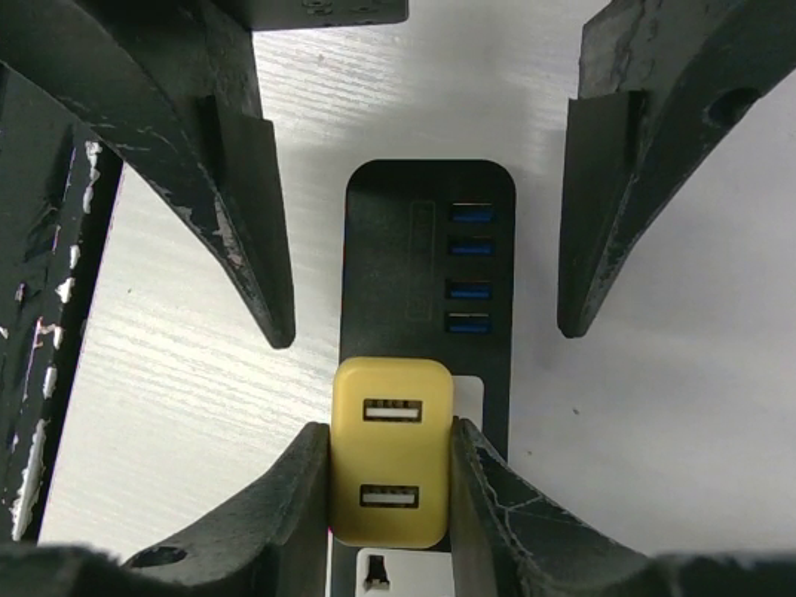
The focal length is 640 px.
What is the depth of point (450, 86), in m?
0.208
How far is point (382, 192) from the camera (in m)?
0.183
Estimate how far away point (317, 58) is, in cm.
21.2
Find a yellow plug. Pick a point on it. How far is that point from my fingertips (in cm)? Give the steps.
Where the fingertips would meet: at (389, 431), depth ≈ 15.0 cm
Yellow plug: at (392, 392), depth ≈ 13.5 cm
Ahead = object depth − fingertip depth = 13.5 − 15.0 = -1.5 cm
Right of the fingertips ≈ 0.1 cm
Down from the fingertips ≈ -1.0 cm
Straight-line distance = √(ahead² + right² + down²) = √((-1.5)² + 0.1² + (-1.0)²) = 1.8 cm
